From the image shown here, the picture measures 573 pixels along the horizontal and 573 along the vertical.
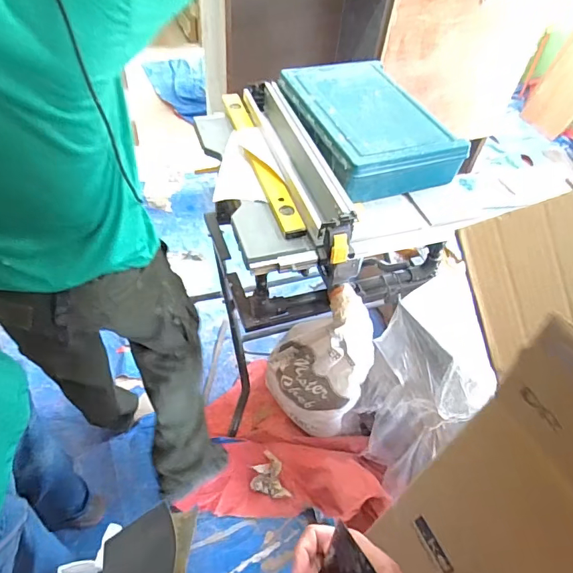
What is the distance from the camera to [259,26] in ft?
5.21

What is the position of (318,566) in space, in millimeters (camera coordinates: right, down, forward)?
(29, 253, 405)

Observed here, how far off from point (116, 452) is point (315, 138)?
117.8 centimetres

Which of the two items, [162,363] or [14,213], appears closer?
[14,213]

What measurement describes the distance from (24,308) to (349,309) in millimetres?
727

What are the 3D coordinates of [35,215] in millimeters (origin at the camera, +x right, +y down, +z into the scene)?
(-394, -111, 702)

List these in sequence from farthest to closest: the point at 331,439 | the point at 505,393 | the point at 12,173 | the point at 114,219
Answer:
the point at 331,439 > the point at 114,219 > the point at 12,173 > the point at 505,393

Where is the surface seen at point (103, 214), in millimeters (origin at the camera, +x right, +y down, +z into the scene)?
(-308, -121, 753)

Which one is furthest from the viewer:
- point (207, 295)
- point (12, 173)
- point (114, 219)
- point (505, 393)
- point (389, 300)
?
point (207, 295)

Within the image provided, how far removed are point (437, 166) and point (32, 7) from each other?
0.86 metres

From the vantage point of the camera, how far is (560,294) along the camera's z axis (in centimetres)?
37.1

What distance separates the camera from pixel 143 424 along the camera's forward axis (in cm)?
151.7

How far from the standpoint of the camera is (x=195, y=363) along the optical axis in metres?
1.26

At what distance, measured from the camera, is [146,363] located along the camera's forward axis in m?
1.20

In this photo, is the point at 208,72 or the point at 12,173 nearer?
the point at 12,173

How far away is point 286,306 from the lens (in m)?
1.21

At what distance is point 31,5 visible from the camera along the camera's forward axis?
494 mm

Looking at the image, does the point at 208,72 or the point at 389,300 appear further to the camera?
the point at 208,72

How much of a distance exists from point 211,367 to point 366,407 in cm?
66.7

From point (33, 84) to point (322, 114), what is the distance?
0.73 metres

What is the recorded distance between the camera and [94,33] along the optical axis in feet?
1.84

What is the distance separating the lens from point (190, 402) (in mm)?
1248

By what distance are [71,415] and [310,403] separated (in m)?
0.84
